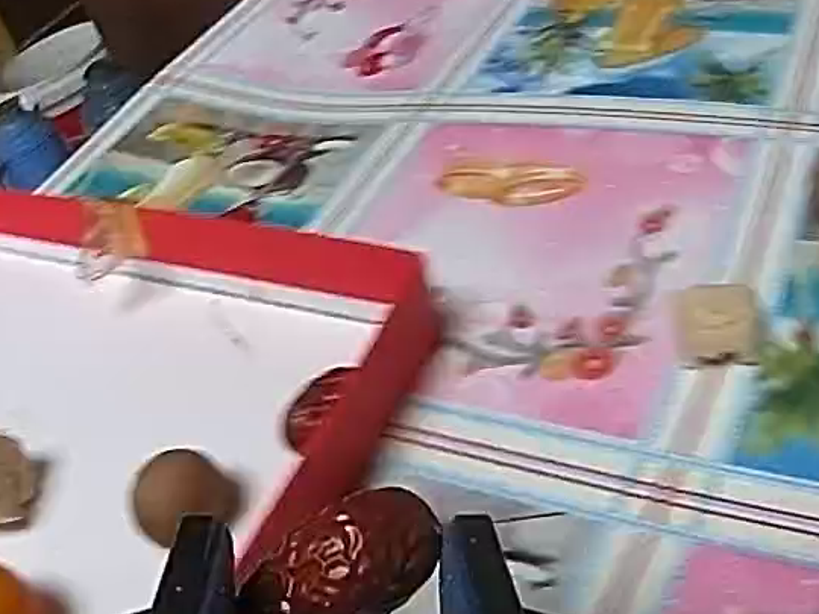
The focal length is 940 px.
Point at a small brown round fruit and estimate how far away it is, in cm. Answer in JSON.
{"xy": [181, 481], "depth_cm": 22.2}
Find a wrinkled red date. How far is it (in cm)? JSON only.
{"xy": [358, 557], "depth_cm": 11.5}
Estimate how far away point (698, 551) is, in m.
0.186
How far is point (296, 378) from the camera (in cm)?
26.5
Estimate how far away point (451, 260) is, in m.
0.289
